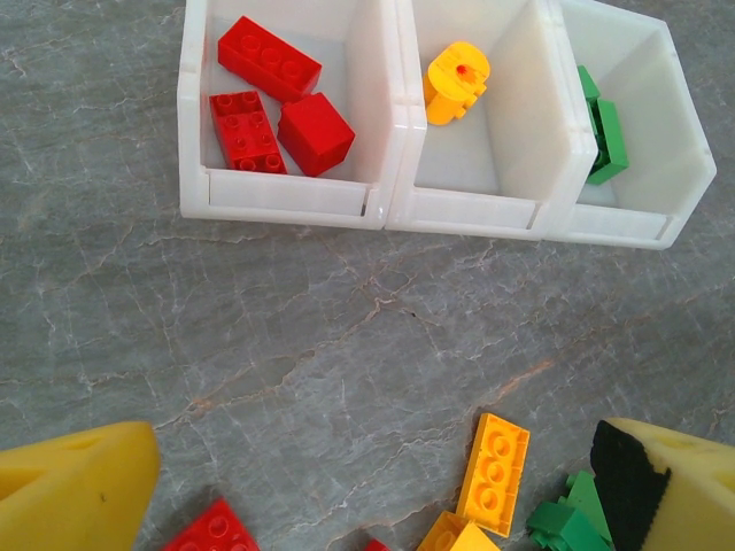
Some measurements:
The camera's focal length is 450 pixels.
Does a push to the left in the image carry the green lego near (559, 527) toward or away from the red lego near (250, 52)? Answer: Toward.
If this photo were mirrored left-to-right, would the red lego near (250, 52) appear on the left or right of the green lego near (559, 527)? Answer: Right.
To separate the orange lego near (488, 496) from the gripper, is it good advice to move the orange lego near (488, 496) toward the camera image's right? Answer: Yes.
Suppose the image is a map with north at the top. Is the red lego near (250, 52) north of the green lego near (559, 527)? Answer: Yes.
